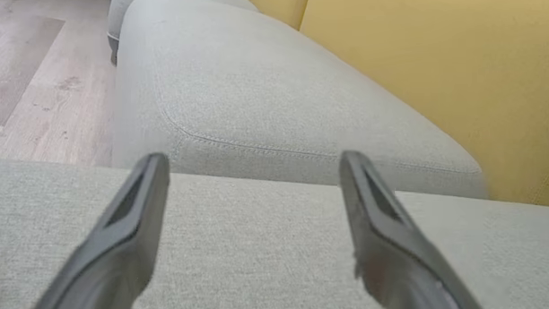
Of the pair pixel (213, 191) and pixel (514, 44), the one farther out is pixel (514, 44).
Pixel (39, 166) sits 32.1 centimeters from the camera.
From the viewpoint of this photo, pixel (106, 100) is 133.9 centimeters away.
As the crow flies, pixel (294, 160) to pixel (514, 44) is 48.6 centimeters.
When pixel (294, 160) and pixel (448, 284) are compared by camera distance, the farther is pixel (294, 160).
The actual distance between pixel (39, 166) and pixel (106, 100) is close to 109.0 centimeters.
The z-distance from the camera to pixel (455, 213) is 44.5 centimeters.
